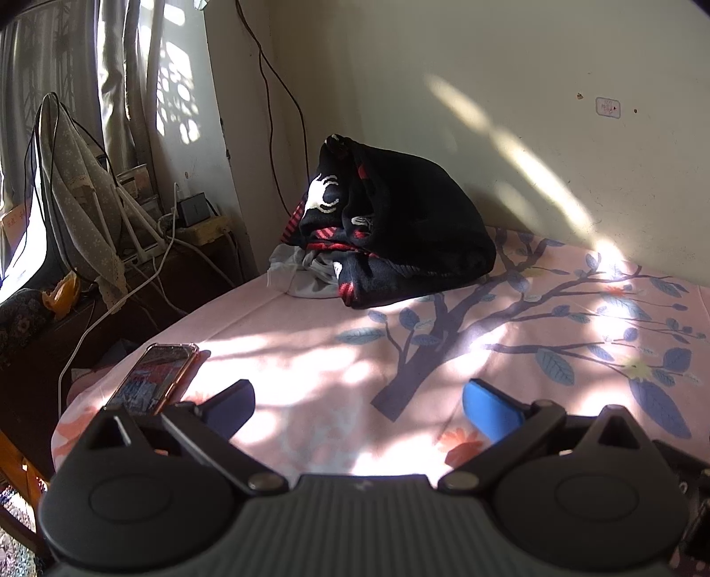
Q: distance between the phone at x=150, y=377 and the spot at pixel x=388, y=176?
13.8 inches
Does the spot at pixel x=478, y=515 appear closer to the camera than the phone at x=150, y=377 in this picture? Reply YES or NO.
YES
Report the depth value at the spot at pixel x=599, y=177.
13.0 inches
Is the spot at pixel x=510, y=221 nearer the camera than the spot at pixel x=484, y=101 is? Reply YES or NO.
NO
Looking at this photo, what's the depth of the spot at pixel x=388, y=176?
15.0 inches
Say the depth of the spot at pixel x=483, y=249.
13.6 inches
